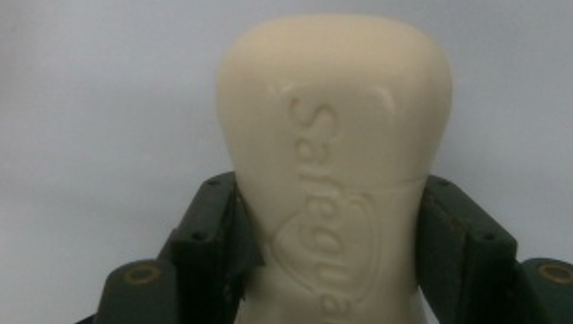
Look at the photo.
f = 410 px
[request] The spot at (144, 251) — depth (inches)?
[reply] Approximately 5 inches.
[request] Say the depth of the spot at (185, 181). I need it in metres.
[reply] Approximately 0.12 metres.
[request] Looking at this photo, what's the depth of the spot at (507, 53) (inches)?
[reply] Approximately 4 inches.
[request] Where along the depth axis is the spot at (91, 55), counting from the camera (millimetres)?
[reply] Approximately 120 millimetres.
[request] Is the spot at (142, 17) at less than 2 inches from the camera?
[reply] No.
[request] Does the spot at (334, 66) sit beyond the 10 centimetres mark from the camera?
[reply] No.
